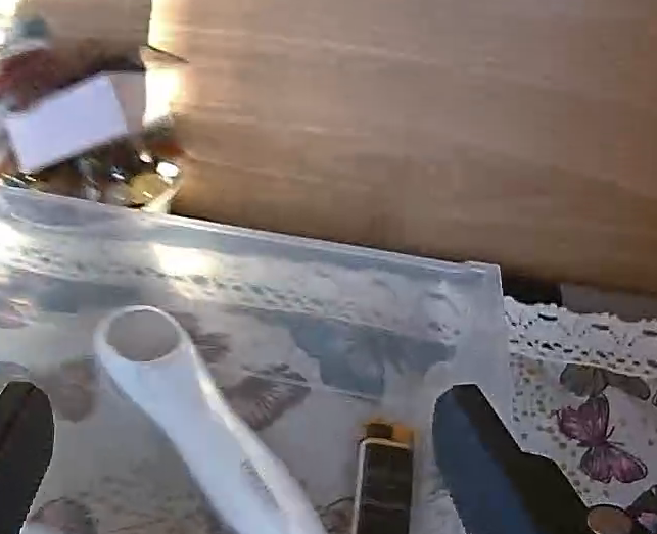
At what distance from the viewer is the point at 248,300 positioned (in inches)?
13.11

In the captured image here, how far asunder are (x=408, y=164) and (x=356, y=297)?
91mm

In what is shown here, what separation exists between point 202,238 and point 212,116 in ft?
0.349

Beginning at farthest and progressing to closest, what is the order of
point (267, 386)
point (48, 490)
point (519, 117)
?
point (519, 117), point (267, 386), point (48, 490)

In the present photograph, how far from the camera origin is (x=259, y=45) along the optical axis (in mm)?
344

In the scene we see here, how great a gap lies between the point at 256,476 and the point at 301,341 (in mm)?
102

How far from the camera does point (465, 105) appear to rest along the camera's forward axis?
34.7cm

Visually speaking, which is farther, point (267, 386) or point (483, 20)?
point (483, 20)

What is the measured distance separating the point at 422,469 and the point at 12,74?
29.0cm

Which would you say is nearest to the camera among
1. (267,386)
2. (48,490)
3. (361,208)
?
(48,490)

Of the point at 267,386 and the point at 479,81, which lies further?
the point at 479,81

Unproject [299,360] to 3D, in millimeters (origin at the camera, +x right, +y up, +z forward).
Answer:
(-13, -46, 306)

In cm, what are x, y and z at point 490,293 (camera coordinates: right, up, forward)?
(6.6, -1.1, 25.0)

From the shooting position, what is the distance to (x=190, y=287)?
33.3 cm

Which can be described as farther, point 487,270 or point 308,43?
point 308,43

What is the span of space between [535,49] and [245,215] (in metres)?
0.211

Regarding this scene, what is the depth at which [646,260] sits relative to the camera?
0.383 m

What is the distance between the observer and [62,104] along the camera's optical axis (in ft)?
0.991

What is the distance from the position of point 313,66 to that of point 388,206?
0.100 m

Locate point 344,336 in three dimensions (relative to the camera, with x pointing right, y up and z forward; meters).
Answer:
(0.009, -0.035, 0.322)

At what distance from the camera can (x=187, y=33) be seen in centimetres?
34.5

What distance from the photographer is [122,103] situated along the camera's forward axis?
30.7cm

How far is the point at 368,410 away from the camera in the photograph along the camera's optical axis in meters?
0.287
